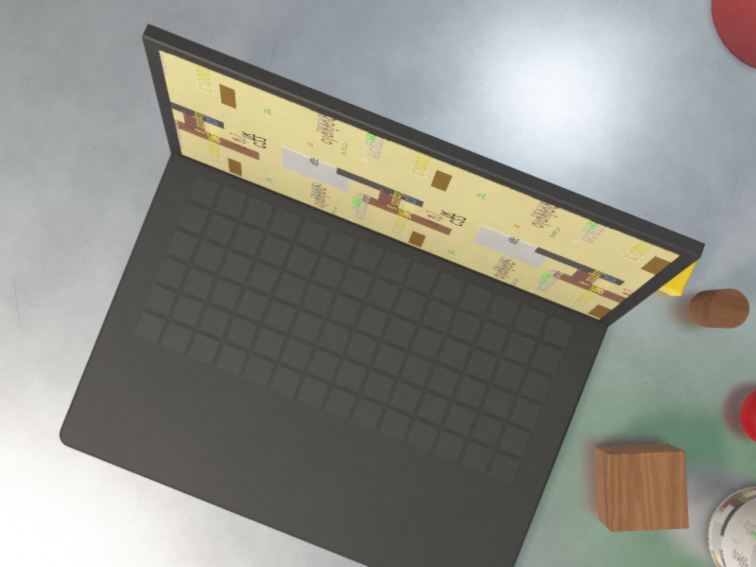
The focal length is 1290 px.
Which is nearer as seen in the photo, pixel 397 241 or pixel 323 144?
pixel 323 144

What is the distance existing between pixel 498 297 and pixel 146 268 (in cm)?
23.0

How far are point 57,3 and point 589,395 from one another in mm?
437

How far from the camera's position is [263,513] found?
835 millimetres

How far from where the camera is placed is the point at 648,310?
33.48 inches

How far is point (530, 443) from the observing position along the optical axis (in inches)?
32.93

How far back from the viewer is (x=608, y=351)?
85.0 cm

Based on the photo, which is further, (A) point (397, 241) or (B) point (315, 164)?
(A) point (397, 241)

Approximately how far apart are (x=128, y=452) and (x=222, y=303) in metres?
0.114

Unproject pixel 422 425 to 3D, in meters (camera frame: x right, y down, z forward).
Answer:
(0.029, 0.092, 0.836)

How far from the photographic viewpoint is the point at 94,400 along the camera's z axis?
32.97 inches

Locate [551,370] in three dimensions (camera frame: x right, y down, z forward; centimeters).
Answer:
(11.2, 5.7, 83.7)

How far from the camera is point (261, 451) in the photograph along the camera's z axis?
836mm

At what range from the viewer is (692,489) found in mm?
847

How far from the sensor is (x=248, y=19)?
0.856 meters

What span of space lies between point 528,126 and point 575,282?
13.2 centimetres

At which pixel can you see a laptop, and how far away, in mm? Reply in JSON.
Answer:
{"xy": [352, 321], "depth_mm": 838}

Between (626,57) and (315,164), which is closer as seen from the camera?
(315,164)

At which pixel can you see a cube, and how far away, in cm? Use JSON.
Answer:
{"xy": [642, 487], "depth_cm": 80.0}
